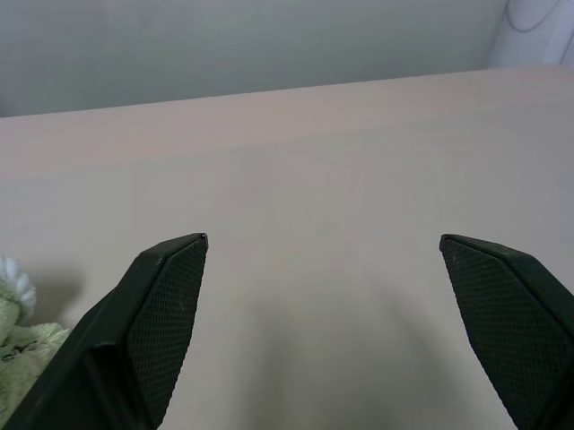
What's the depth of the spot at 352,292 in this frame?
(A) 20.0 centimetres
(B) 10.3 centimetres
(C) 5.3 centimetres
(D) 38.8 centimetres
(A)
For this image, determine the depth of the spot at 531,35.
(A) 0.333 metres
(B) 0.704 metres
(B)
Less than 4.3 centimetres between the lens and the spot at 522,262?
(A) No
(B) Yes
(A)
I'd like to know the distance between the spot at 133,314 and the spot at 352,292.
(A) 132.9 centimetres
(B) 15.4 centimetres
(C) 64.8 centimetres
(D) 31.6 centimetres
(B)
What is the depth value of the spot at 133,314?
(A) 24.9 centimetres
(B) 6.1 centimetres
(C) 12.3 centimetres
(B)
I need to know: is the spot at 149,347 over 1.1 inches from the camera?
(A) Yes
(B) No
(A)
